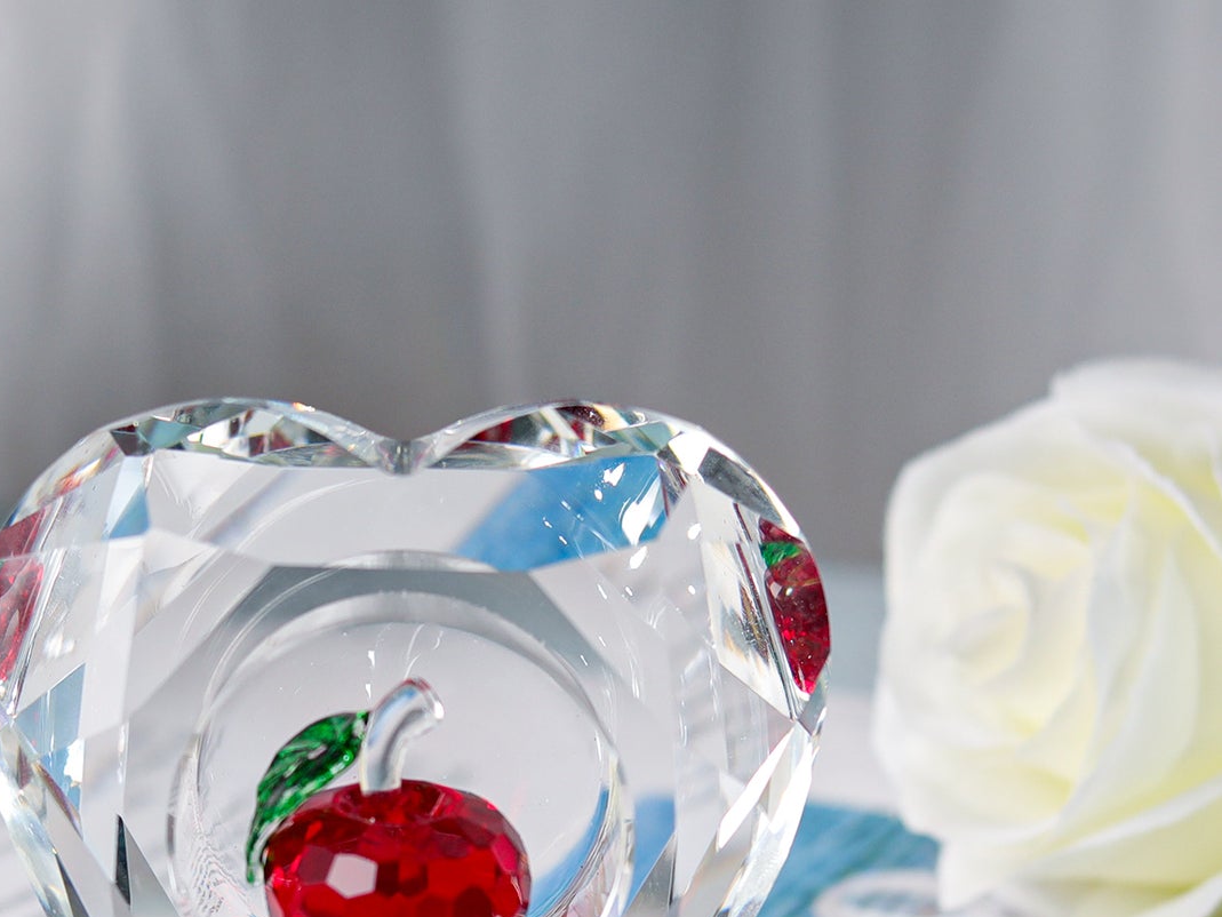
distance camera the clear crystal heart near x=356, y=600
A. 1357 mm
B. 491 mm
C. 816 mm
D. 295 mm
D
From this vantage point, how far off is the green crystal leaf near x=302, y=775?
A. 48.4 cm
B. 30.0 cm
B
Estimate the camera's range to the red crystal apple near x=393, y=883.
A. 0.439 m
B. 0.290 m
B
